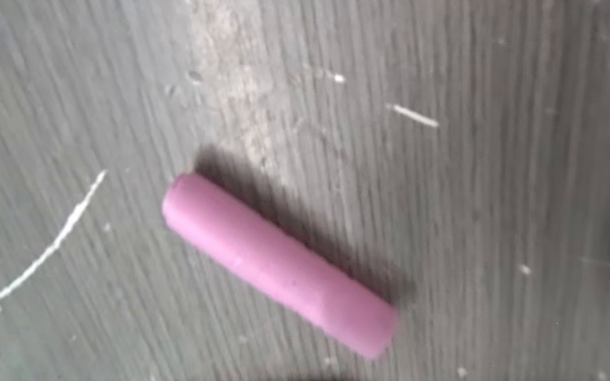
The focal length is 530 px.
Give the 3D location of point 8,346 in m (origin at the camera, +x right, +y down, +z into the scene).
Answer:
(-0.094, 0.047, 0.183)

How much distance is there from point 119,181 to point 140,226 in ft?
0.042

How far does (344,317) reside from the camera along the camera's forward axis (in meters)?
0.122

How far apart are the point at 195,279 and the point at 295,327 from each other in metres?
0.029

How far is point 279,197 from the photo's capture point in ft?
0.402

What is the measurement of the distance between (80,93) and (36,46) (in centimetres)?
1.2

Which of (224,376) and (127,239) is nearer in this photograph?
(127,239)

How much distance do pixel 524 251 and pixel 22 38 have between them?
11.7 cm

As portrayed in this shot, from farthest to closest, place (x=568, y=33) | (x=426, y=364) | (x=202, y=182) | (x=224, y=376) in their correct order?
(x=224, y=376)
(x=426, y=364)
(x=202, y=182)
(x=568, y=33)

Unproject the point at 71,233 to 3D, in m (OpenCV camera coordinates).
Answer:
(-0.061, 0.010, 0.147)

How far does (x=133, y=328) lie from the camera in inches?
6.37

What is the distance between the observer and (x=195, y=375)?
0.547 feet

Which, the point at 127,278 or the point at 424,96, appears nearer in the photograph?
the point at 424,96

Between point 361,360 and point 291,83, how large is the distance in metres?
0.077

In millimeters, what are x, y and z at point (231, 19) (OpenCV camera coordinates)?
(-13, -31, 103)

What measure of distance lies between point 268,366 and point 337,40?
9.5 cm

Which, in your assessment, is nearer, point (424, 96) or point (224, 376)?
point (424, 96)

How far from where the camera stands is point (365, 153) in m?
0.110

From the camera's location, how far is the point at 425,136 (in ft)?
0.343

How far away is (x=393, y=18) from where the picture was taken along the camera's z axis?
0.307ft

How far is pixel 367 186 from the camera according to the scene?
11.4 cm

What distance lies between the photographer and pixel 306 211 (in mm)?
123

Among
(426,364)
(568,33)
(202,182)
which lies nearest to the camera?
(568,33)
